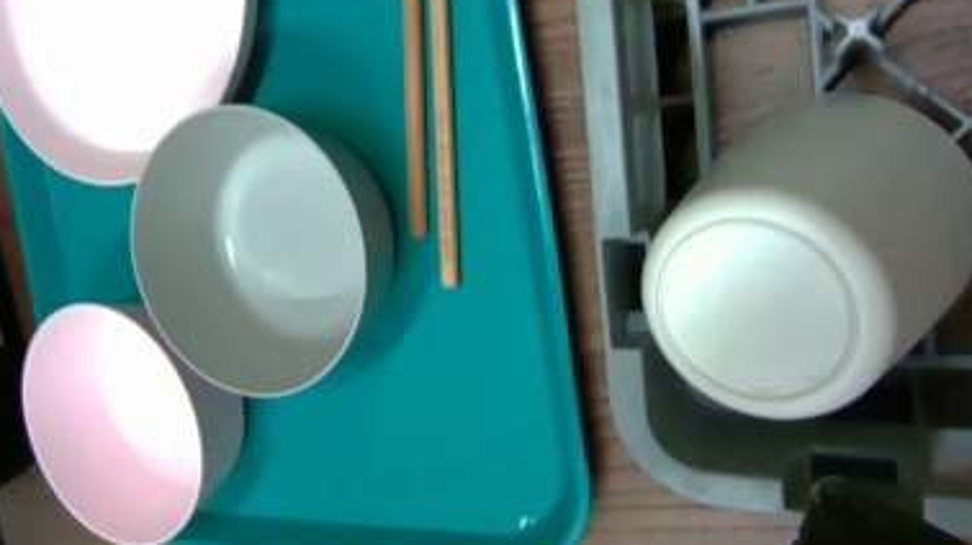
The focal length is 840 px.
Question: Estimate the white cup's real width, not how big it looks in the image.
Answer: 0.059 meters

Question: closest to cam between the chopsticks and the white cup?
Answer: the white cup

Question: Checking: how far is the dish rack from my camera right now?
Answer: 0.213 meters

